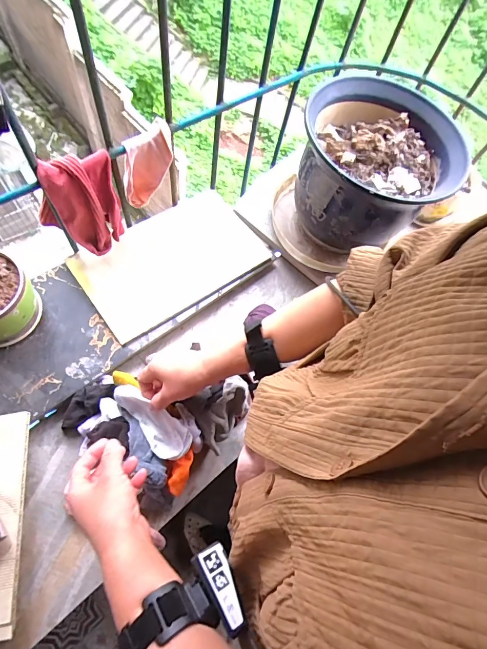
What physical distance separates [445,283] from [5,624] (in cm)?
58.3

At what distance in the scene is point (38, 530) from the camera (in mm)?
503

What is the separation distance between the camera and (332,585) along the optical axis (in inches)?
6.99

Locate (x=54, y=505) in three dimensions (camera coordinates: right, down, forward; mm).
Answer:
(-277, 265, 519)

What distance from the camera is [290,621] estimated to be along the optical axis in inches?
7.93

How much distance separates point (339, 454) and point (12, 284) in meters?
0.52

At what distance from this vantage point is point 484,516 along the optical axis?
0.14 m

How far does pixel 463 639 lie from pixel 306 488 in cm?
11.0

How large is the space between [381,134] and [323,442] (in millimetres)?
629

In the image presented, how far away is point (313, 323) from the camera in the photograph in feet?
1.34

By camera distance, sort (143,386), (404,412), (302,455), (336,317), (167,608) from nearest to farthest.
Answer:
(404,412) < (302,455) < (167,608) < (336,317) < (143,386)

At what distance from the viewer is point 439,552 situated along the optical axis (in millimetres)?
142

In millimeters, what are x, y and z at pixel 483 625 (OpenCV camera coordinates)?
(81, 102, 120)

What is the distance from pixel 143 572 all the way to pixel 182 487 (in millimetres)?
205

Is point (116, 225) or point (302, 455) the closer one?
point (302, 455)

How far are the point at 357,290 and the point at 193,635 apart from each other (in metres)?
0.33

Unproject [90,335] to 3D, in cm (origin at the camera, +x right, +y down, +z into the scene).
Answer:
(-26.0, 1.8, 60.2)

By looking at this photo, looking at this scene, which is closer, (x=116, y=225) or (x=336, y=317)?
(x=336, y=317)

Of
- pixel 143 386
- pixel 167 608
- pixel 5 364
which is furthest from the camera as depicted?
pixel 5 364

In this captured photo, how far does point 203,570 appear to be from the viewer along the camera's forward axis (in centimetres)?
32.0

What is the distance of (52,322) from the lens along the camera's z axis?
23.88 inches

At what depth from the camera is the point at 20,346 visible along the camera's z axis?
576mm

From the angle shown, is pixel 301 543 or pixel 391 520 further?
pixel 301 543
